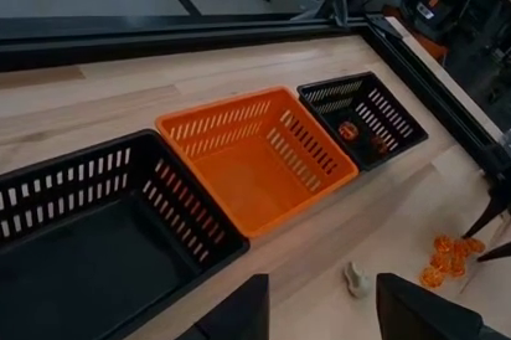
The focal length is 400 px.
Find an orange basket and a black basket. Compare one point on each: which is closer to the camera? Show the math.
Orange basket: pixel (267, 161), depth ≈ 40.5 cm
Black basket: pixel (51, 252), depth ≈ 26.0 cm
Compare the depths: 26.0 < 40.5
Closer: black basket
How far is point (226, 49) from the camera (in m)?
0.48
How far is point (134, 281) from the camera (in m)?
0.28
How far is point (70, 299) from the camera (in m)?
0.25
